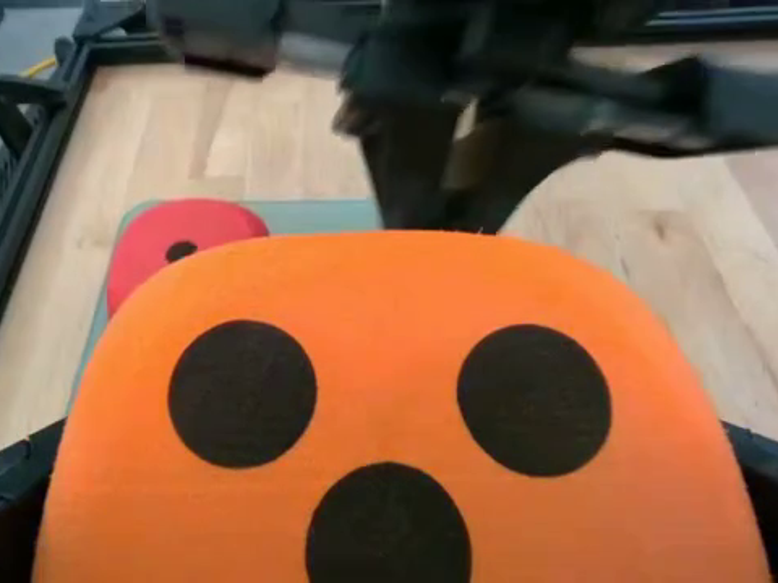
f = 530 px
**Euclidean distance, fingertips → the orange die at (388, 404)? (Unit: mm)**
From the end effector fingertips to the orange die at (388, 404) it is 50 mm.

